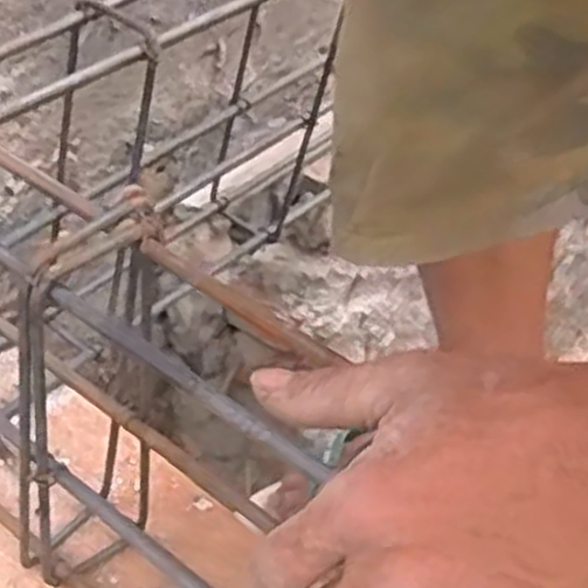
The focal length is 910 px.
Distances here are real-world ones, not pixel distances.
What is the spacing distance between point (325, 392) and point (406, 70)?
0.608ft

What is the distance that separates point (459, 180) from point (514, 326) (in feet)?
0.452

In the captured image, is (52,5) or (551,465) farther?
(52,5)

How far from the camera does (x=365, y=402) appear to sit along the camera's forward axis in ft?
0.984

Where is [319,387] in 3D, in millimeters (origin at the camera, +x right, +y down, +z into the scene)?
(9, 33, 312)

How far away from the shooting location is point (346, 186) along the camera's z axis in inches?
19.88

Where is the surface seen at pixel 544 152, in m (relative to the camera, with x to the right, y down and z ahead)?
(0.122, -0.067, 0.485)

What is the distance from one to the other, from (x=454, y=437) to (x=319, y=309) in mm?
599

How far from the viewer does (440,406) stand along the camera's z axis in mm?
277

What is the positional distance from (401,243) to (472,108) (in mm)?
84

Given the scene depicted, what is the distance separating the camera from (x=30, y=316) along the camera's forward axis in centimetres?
37.6

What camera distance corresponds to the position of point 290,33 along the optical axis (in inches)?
36.67

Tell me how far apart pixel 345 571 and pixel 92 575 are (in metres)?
0.304

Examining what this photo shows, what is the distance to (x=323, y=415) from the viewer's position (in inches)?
12.21

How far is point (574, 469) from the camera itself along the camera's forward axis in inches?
10.09

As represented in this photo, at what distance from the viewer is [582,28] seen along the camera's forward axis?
1.400 feet

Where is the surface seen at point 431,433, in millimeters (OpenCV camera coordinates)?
(40, 42, 271)

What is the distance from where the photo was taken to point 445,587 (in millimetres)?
250

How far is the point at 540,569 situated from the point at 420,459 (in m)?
0.044
